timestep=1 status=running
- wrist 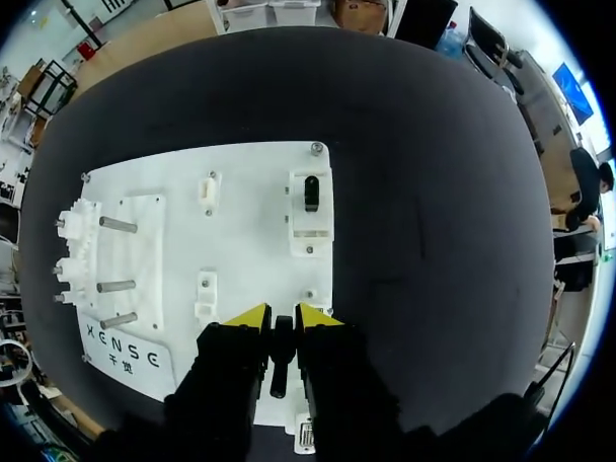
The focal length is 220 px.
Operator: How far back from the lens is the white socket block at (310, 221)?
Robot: Looks like 13.7 centimeters.
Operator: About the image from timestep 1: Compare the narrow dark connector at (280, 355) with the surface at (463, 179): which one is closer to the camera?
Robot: The narrow dark connector at (280, 355).
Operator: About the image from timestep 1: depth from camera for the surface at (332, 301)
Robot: Close to 15.9 centimeters.
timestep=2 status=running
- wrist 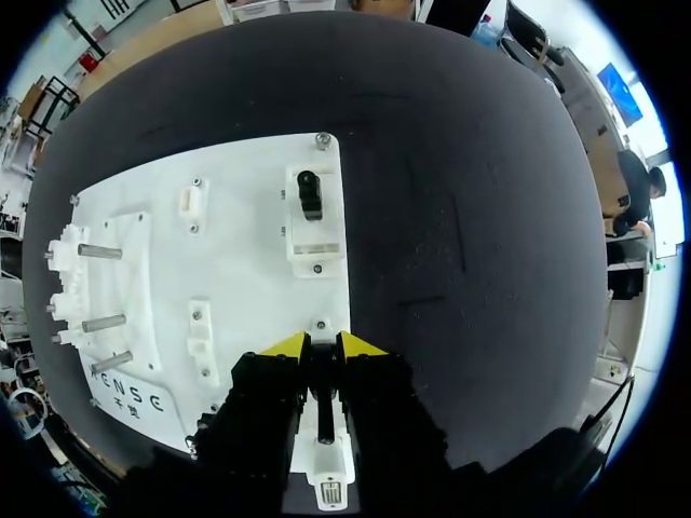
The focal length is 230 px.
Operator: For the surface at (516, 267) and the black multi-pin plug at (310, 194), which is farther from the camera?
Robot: It's the surface at (516, 267).
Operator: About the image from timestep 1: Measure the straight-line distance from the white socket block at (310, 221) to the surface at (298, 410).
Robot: I get 16.3 centimeters.
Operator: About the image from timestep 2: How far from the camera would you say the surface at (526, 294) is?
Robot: Around 14.3 centimeters.
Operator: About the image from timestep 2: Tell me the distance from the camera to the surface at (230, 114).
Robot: Maybe 14.4 centimeters.
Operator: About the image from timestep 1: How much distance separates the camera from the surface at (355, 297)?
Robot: Maybe 16.1 centimeters.
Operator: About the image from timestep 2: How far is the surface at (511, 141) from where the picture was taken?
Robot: About 15.6 centimeters from the camera.
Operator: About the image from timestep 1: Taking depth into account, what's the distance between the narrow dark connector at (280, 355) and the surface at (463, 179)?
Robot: Around 23.2 centimeters, point to point.
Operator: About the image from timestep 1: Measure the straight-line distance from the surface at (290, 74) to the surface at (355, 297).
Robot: I get 22.9 centimeters.
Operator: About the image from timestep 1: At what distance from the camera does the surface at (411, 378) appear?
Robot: Approximately 15.3 centimeters.
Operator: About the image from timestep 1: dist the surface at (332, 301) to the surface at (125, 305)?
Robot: 18.7 centimeters
